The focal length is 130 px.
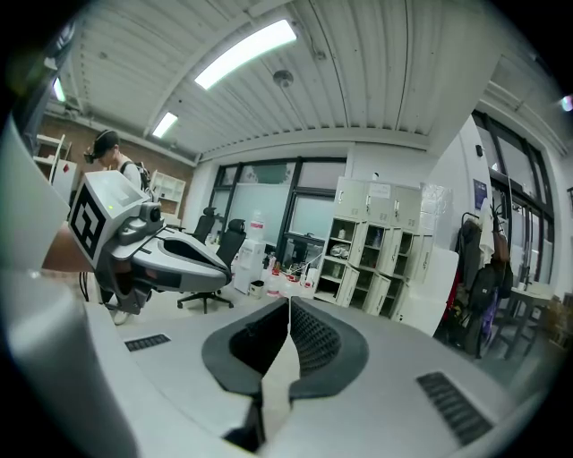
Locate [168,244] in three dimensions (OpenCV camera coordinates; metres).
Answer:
(-0.152, 0.018, 0.139)

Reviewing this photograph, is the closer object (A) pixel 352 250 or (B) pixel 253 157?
(A) pixel 352 250

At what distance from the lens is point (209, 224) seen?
217.5 centimetres

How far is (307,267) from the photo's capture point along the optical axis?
2.12 meters

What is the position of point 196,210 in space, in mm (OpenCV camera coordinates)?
(-2783, -596, 3624)

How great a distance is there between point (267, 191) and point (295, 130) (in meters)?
1.40

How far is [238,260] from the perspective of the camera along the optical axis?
6.992 feet

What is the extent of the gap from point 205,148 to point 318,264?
4.41m

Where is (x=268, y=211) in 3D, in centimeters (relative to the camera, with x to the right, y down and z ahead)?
(-43.6, -40.0, 284.7)

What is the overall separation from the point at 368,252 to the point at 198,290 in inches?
66.82

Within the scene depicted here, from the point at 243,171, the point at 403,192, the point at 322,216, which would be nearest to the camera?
the point at 403,192

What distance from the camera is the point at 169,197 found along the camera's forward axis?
3.41 m

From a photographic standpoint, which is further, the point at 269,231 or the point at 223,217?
the point at 223,217

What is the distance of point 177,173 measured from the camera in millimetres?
3519

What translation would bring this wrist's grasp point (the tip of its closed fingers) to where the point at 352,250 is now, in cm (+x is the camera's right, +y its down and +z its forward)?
(66.4, 15.1, 121.3)

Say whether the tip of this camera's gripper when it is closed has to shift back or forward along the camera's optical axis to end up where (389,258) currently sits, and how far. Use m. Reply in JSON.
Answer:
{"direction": "forward", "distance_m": 0.934}

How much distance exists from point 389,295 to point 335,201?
117.6 cm

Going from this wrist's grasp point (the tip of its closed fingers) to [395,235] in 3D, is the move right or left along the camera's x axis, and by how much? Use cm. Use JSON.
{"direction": "right", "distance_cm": 95.4}

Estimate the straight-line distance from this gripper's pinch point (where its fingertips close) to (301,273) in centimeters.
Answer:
216.7

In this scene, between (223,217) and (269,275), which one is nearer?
(269,275)

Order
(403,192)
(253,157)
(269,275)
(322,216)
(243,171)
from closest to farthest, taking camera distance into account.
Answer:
1. (403,192)
2. (269,275)
3. (322,216)
4. (253,157)
5. (243,171)

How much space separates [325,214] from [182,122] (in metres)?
3.81

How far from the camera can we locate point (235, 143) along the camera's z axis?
3.00 meters

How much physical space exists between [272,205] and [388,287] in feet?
7.97

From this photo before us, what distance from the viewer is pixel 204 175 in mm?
3663

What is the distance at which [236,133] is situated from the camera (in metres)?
2.57

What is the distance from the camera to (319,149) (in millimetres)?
2185
